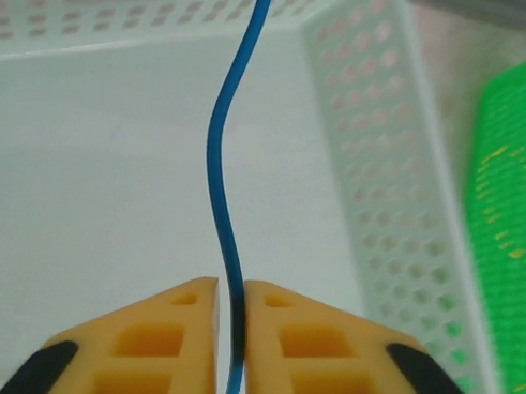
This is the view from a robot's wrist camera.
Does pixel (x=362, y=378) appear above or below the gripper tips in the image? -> In the image, pixel (x=362, y=378) is below the gripper tips.
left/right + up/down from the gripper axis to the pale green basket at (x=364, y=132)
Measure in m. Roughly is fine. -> It's 0.08m right and 0.03m down.
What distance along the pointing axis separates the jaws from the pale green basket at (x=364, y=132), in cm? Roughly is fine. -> 16cm in the pointing direction.
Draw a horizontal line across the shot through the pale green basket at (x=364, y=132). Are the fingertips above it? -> No.
